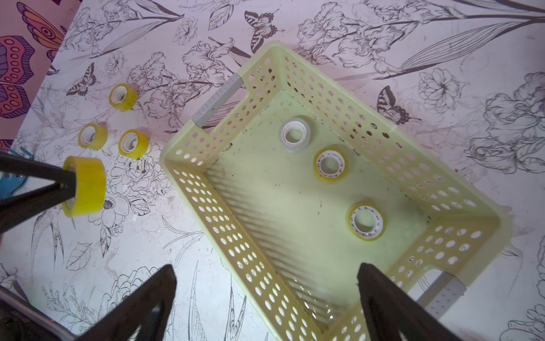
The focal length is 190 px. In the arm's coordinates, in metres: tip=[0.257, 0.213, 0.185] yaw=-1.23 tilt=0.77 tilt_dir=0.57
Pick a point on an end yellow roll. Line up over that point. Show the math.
End yellow roll: pixel (365, 221)
Going straight down, the gripper lands at: (296, 245)
Error right in the image ~ 0.089 m
Error up in the image ~ 0.030 m
Image right, in the arm's axes = (cos(yaw), sin(yaw)) = (cos(-1.23), sin(-1.23)) = (0.334, -0.942)
Image up, in the arm's axes = (-sin(yaw), cos(yaw)) = (0.942, 0.334)
Move = error right * image right + error up * image up = 0.089 * (0.334, -0.942) + 0.030 * (0.942, 0.334) = (0.058, -0.074) m
New position = tip + move = (0.257, 0.213) + (0.058, -0.074) = (0.315, 0.139) m
Length of the move = sqrt(0.058**2 + (-0.074)**2) = 0.094 m
Lined up already (within 0.02 m)? 0.094 >= 0.02, so no
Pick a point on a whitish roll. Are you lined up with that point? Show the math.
Whitish roll: pixel (295, 134)
Going straight down, the gripper lands at: (296, 245)
Error right in the image ~ 0.002 m
Error up in the image ~ 0.148 m
Image right, in the arm's axes = (cos(yaw), sin(yaw)) = (cos(-1.23), sin(-1.23)) = (0.334, -0.942)
Image up, in the arm's axes = (-sin(yaw), cos(yaw)) = (0.942, 0.334)
Move = error right * image right + error up * image up = 0.002 * (0.334, -0.942) + 0.148 * (0.942, 0.334) = (0.140, 0.048) m
New position = tip + move = (0.257, 0.213) + (0.140, 0.048) = (0.397, 0.261) m
Length of the move = sqrt(0.140**2 + 0.048**2) = 0.148 m
Lined up (within 0.02 m)? 0.148 >= 0.02, so no
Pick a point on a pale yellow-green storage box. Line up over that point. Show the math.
Pale yellow-green storage box: pixel (236, 236)
Going straight down, the gripper lands at: (296, 245)
Error right in the image ~ -0.076 m
Error up in the image ~ 0.011 m
Image right, in the arm's axes = (cos(yaw), sin(yaw)) = (cos(-1.23), sin(-1.23)) = (0.334, -0.942)
Image up, in the arm's axes = (-sin(yaw), cos(yaw)) = (0.942, 0.334)
Move = error right * image right + error up * image up = -0.076 * (0.334, -0.942) + 0.011 * (0.942, 0.334) = (-0.015, 0.075) m
New position = tip + move = (0.257, 0.213) + (-0.015, 0.075) = (0.242, 0.288) m
Length of the move = sqrt((-0.015)**2 + 0.075**2) = 0.076 m
Lined up already (within 0.02 m)? 0.076 >= 0.02, so no
